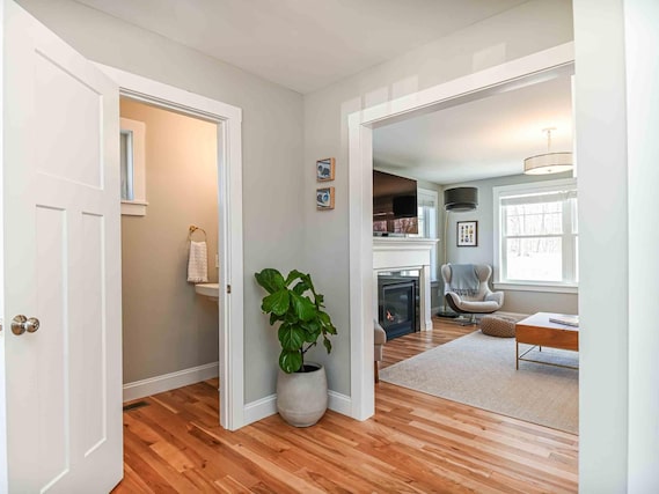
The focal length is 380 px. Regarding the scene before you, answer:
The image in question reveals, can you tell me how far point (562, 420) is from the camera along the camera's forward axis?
2.64 meters

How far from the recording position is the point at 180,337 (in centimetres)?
321

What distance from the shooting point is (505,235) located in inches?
260

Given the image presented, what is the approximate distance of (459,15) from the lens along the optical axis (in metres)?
2.01

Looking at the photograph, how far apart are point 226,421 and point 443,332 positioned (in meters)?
3.81

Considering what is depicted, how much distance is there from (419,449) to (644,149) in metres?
1.84

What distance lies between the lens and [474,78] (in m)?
2.08

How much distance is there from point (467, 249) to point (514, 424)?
4.74m

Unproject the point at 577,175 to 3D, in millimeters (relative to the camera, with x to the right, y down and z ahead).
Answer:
(871, -253, 1376)

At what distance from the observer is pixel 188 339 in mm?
3262

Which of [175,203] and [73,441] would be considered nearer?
[73,441]

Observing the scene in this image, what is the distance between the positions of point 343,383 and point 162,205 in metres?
2.04

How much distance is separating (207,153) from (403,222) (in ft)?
10.8

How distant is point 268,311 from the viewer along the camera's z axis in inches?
90.3

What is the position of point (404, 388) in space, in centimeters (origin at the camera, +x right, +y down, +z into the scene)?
(63, 120, 325)

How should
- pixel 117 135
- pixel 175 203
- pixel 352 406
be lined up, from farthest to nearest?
1. pixel 175 203
2. pixel 352 406
3. pixel 117 135

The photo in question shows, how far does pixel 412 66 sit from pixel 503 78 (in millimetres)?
582

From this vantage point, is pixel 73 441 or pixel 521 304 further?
pixel 521 304

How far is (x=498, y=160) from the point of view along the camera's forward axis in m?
5.39

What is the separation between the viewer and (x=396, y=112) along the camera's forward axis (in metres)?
2.42

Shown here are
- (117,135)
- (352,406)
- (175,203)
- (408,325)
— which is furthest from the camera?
(408,325)

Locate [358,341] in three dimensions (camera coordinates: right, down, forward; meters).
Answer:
(0.20, 0.65, 2.63)
